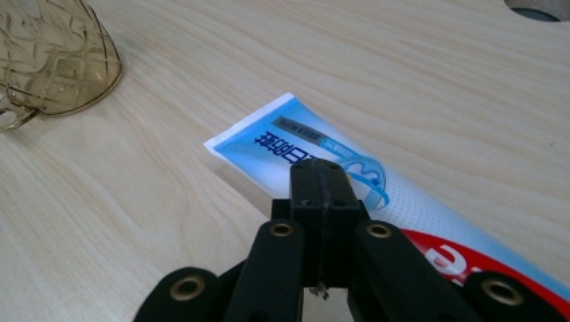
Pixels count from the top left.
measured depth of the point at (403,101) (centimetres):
16.9
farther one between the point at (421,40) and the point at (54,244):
point at (421,40)
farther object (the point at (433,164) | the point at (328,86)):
point at (328,86)
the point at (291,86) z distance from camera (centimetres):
18.4
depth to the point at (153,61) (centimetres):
21.1
